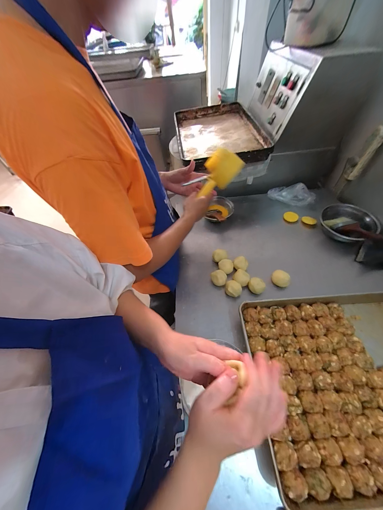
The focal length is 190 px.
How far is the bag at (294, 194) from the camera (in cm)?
90.0
